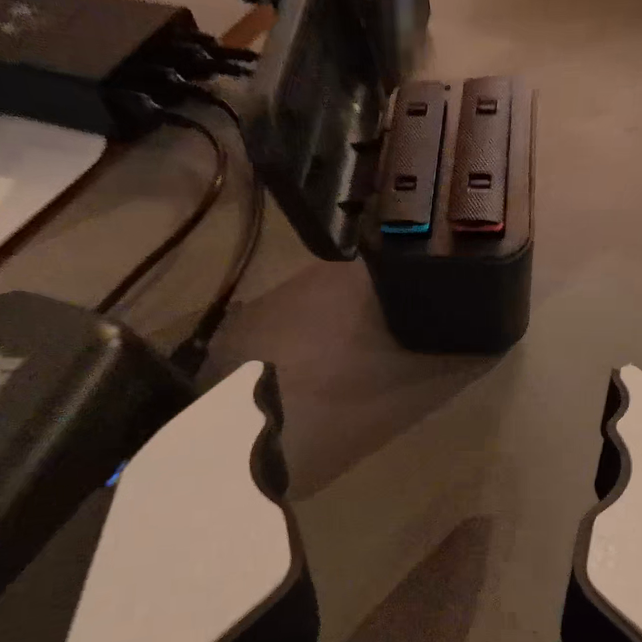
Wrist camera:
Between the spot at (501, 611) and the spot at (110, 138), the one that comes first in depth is the spot at (501, 611).
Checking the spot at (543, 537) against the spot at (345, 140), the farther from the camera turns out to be the spot at (345, 140).
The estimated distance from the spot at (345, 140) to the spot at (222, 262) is 3.4 in.
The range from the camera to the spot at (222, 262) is 9.3 in.
